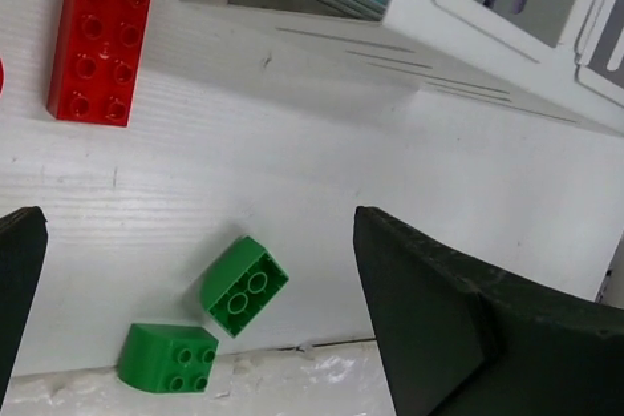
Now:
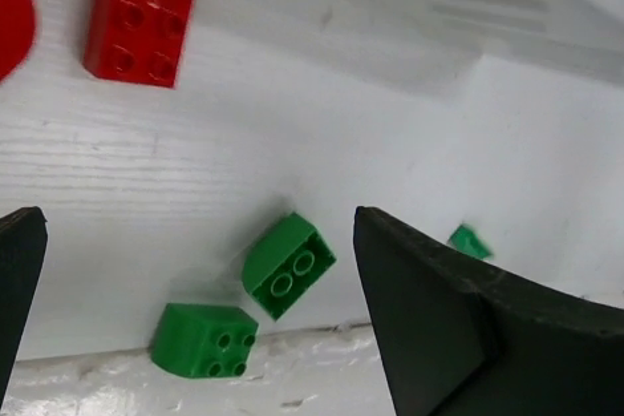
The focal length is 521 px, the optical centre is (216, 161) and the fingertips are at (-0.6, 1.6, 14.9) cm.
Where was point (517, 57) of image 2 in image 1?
[449, 92]
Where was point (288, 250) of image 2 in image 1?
[242, 270]
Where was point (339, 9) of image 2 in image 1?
[277, 55]
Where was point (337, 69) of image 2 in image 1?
[280, 107]
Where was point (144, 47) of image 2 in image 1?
[97, 92]
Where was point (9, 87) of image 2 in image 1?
out of view
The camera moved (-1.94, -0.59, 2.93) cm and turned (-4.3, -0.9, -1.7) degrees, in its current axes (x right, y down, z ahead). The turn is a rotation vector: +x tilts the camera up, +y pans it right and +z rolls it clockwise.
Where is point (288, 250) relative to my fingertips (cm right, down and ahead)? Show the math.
In image 1: (242, 270)
Lens distortion: small
With the camera's turn undone = (242, 270) rotated by (4.3, 0.9, 1.7) degrees = (247, 231)
Shift in x = 247 - 288 = -41 px
Pixels from centre = 247 - 216 = 31 px
Depth = (focal length · move right - pixels from centre · move ahead) / shift = (521 · (-1.94) - 31 · 2.93) / (-41) = (-1010.74 - 90.83) / (-41) = -1101.57 / (-41) = 26.9 cm
Right of the camera = (x - centre x) · depth / focal length = (288 - 216) · 26.9 / 521 = 3.7 cm
Down from the camera = (y - centre y) · depth / focal length = (250 - 161) · 26.9 / 521 = 4.6 cm
Offset = (right, down, depth) - fingertips = (3.7, 4.6, 26.9) - (-0.6, 1.6, 14.9) = (4.3, 3.0, 12.0) cm
Between the fingers? no
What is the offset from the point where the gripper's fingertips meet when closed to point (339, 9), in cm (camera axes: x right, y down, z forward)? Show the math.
In image 1: (277, 55)
Lens distortion: small
With the camera's turn undone = (277, 55) rotated by (4.3, 0.9, 1.7) degrees = (290, 15)
Shift in x = 290 - 339 = -49 px
Pixels from centre = 290 - 216 = 74 px
Depth = (focal length · move right - pixels from centre · move ahead) / shift = (521 · (-1.94) - 74 · 2.93) / (-49) = (-1010.74 - 216.82) / (-49) = -1227.56 / (-49) = 25.1 cm
Right of the camera = (x - centre x) · depth / focal length = (339 - 216) · 25.1 / 521 = 5.9 cm
Down from the camera = (y - centre y) · depth / focal length = (9 - 161) · 25.1 / 521 = -7.3 cm
Offset = (right, down, depth) - fingertips = (5.9, -7.3, 25.1) - (-0.6, 1.6, 14.9) = (6.5, -8.9, 10.2) cm
Between the fingers? no
